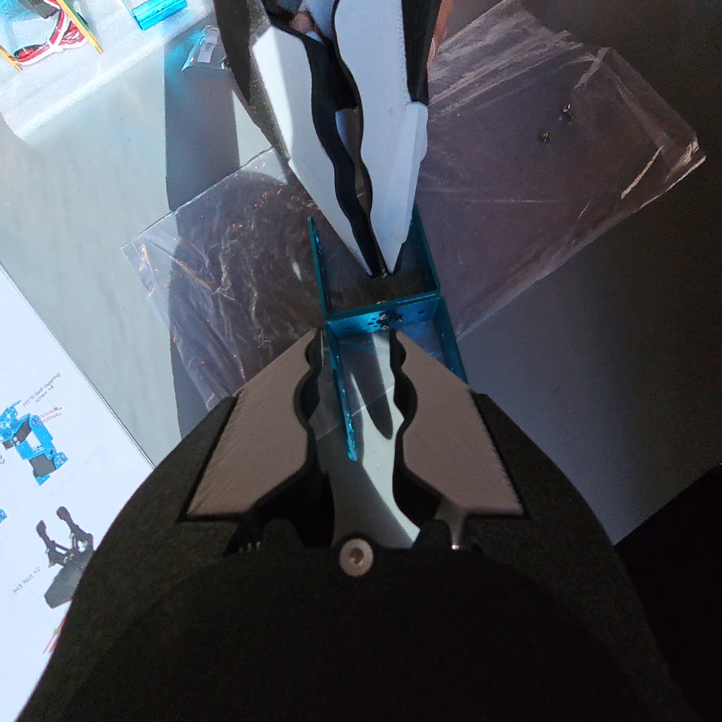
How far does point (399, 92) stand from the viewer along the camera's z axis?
106 millimetres

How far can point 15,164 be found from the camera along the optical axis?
226mm

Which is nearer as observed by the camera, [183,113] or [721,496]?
[721,496]

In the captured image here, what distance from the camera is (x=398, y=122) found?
111mm

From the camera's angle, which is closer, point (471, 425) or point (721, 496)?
point (471, 425)

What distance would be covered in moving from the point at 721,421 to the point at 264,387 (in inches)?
7.75

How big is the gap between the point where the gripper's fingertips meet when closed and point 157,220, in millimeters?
162

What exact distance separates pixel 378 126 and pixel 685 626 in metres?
0.228

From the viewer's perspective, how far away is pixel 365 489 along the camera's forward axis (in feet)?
0.476

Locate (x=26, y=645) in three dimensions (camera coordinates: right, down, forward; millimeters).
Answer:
(-157, 134, 142)

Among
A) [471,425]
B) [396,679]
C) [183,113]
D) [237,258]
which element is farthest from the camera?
[183,113]

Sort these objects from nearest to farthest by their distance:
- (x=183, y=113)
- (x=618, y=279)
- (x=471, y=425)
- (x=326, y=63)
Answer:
(x=471, y=425)
(x=326, y=63)
(x=618, y=279)
(x=183, y=113)

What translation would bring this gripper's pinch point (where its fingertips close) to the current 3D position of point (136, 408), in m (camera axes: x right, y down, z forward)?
(-0.125, 0.041, 0.015)

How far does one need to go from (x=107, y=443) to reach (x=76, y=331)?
7.4 centimetres

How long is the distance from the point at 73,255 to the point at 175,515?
0.229 meters

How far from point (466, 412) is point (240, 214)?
186 millimetres

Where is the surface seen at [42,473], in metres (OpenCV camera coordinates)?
(-0.172, 0.061, 0.163)

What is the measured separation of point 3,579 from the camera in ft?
0.494

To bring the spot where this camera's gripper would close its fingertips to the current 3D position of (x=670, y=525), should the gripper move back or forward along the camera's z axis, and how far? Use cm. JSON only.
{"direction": "back", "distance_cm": 2.3}

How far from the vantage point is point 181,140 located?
0.703ft

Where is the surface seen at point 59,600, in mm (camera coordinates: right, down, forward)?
(-145, 115, 146)

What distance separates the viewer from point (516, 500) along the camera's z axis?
0.212ft

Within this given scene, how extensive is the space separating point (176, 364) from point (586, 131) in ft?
0.908

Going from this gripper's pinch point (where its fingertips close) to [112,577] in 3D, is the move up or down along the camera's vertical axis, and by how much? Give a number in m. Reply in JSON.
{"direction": "down", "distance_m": 0.052}

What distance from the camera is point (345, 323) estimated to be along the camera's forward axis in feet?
0.478

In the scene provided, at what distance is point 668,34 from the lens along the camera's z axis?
191 millimetres
